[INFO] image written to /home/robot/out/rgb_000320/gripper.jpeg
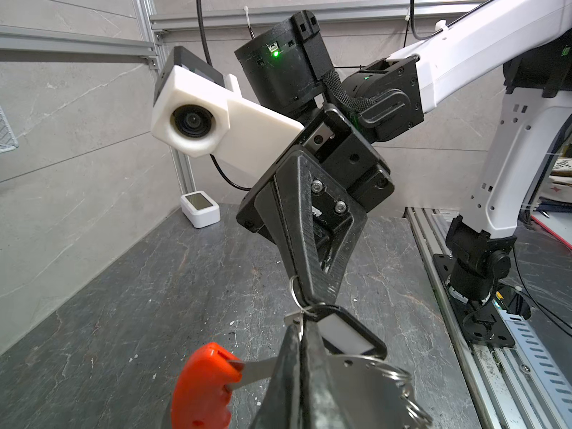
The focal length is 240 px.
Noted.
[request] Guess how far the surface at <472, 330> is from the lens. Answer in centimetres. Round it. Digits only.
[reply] 37
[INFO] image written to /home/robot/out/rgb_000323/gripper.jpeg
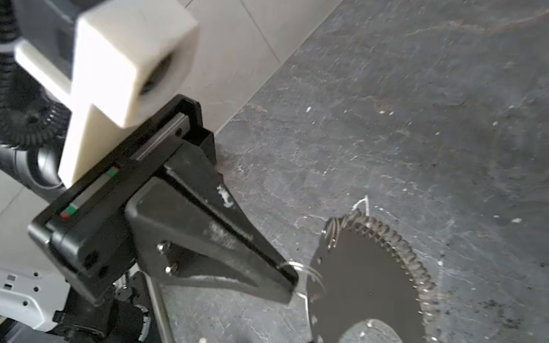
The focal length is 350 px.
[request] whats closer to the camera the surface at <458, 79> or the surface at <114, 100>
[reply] surface at <114, 100>
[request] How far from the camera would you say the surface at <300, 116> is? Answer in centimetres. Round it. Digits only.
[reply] 59
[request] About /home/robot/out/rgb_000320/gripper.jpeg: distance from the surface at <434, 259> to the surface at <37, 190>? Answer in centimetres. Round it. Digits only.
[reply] 79
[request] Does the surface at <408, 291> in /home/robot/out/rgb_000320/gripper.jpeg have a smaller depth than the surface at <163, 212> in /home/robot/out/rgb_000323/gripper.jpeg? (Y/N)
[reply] N
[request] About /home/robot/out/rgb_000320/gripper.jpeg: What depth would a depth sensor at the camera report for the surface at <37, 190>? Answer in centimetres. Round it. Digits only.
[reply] 47
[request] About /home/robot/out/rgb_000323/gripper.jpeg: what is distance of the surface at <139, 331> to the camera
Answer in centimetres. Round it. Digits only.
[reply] 50
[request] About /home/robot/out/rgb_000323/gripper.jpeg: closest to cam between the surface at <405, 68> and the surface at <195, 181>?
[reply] surface at <195, 181>
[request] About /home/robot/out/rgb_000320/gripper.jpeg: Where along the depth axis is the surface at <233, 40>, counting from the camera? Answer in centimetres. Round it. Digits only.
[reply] 62
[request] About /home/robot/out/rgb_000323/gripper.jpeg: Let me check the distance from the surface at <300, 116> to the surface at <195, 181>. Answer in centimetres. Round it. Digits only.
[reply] 45
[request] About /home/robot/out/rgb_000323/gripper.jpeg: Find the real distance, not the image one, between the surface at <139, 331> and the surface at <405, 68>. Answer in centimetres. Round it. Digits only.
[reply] 54
